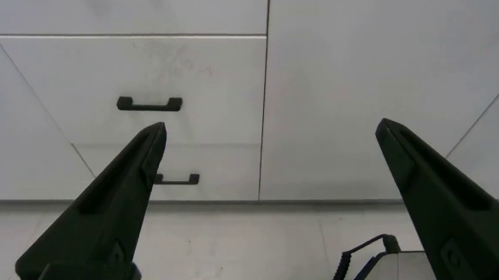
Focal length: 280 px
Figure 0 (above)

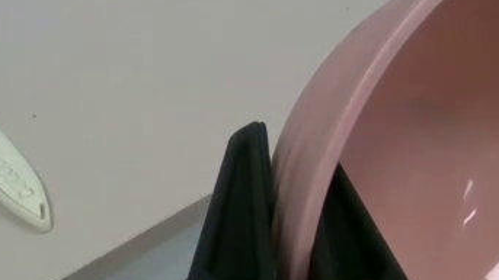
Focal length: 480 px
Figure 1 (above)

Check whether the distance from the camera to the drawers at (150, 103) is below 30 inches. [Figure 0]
yes
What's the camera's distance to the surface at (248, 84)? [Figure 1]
14.5 inches
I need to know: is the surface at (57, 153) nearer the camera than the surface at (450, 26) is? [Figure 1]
no
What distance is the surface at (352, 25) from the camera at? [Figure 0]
14.7 inches
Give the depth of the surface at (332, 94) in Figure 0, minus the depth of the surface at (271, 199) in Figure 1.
14.2 inches
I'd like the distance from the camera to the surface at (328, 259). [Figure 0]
27.7 inches
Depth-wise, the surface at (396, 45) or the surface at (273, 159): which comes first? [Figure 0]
the surface at (396, 45)
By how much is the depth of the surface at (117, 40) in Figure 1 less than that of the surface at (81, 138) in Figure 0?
5.0 inches
